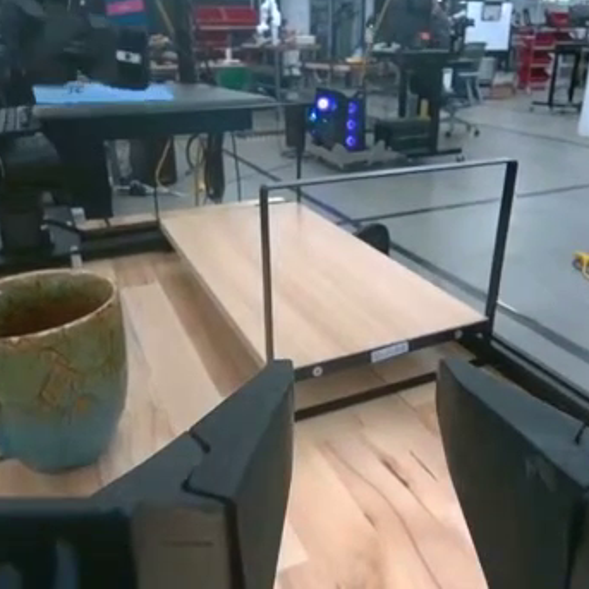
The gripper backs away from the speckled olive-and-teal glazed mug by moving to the right.
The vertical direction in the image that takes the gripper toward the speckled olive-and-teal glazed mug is down.
